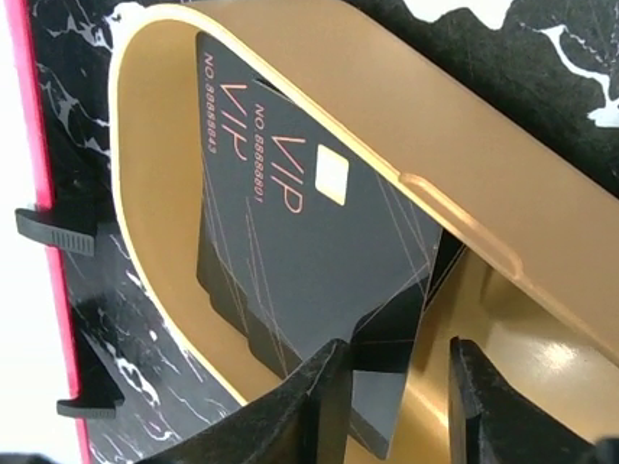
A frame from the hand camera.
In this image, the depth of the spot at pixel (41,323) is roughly 13.2in.
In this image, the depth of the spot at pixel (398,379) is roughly 5.8in.
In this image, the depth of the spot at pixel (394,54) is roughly 5.2in.
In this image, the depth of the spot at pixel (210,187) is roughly 6.8in.
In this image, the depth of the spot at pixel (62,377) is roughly 14.7in.
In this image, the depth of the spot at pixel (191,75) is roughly 6.6in.
